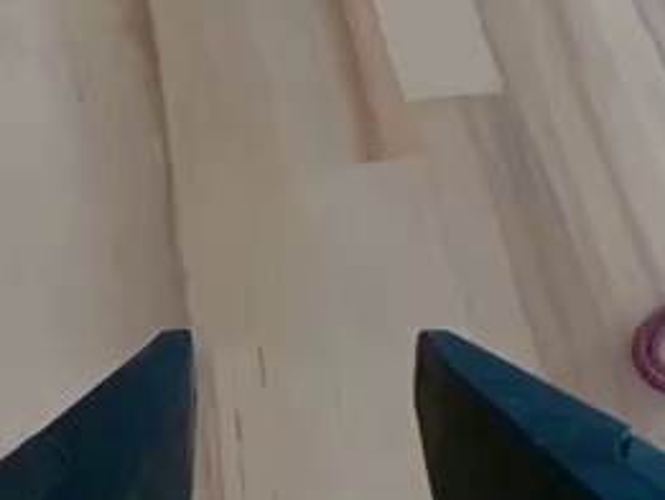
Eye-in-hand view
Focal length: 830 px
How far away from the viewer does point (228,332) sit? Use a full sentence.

The camera sees point (228,332) at a depth of 26.9 centimeters.

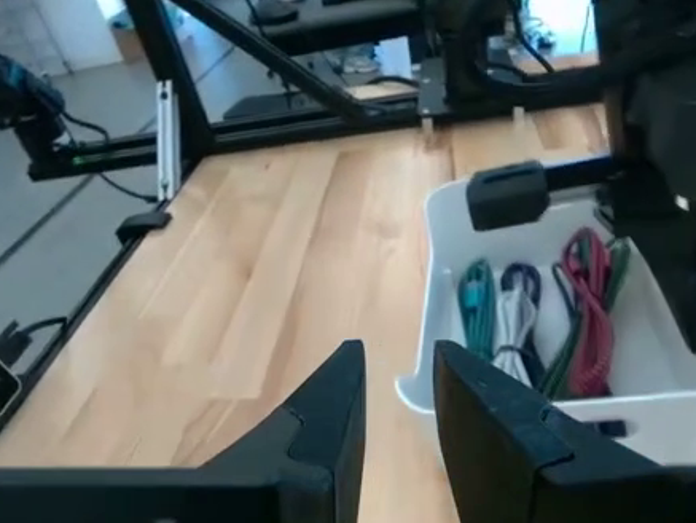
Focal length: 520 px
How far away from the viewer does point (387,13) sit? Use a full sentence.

The camera sees point (387,13) at a depth of 93.3 centimeters.

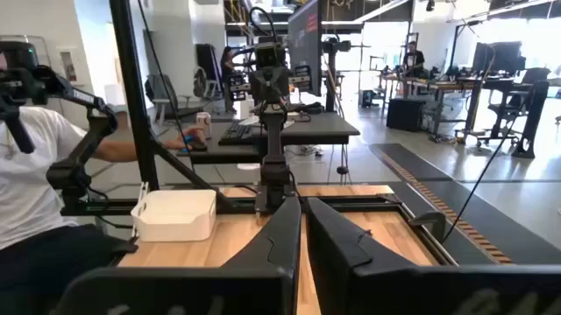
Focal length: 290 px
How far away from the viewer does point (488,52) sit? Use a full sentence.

The camera sees point (488,52) at a depth of 364.0 centimeters.

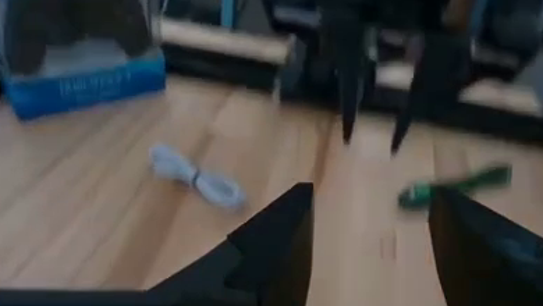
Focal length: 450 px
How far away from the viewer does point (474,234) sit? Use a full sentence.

The camera sees point (474,234) at a depth of 7.7 centimeters.

